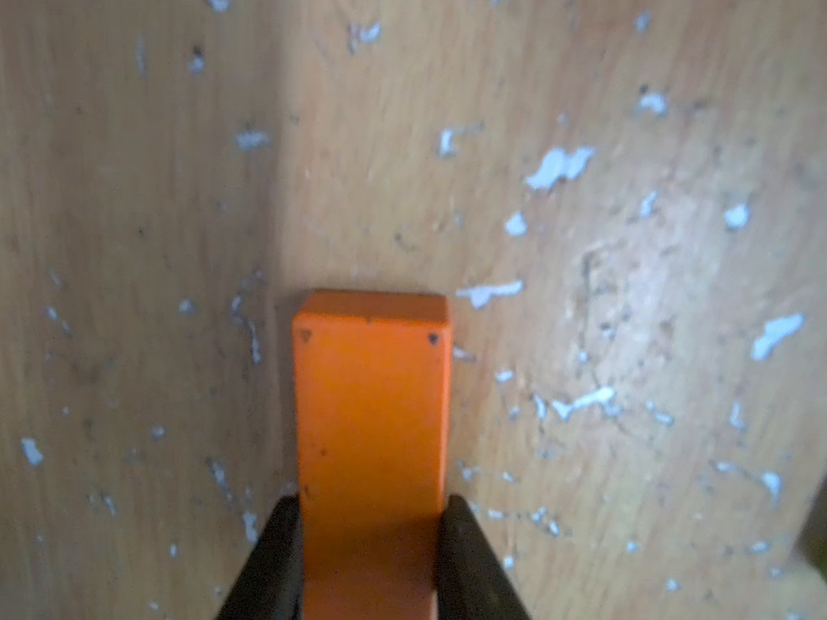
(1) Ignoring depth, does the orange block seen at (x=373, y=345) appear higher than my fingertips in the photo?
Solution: Yes.
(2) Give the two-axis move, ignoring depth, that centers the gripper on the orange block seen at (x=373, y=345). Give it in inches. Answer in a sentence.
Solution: Centering the claw on the orange block means moving it 0.1 in right and 1.7 in up.
